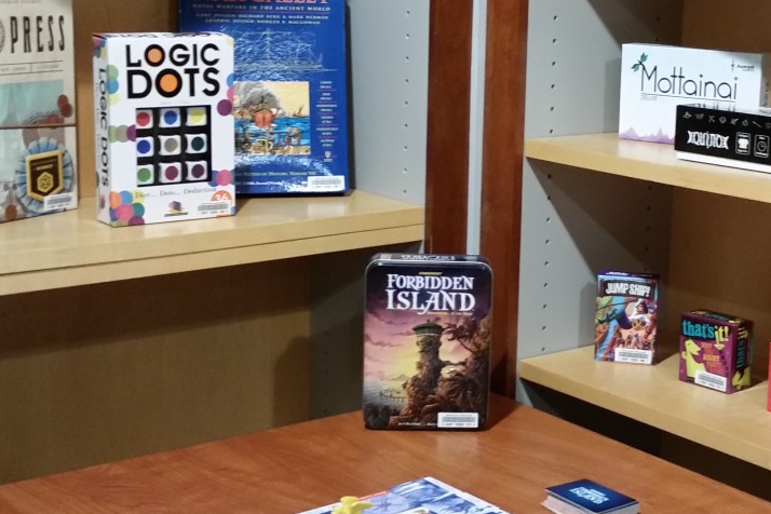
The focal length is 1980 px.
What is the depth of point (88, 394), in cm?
280.6
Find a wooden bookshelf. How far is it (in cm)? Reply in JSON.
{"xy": [131, 248], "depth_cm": 246.1}
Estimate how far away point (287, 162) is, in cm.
276.5
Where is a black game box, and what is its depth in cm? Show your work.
Pixel: (428, 341)
Endpoints: (425, 428), (428, 255)
Size in pixels = sqrt((428 - 425)**2 + (428 - 255)**2) = 173 px
True size ~ 21.9 cm
Distance = focal length * true size / size in pixels = 1980 * 21.9 / 173 = 250.6 cm
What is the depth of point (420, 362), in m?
2.51
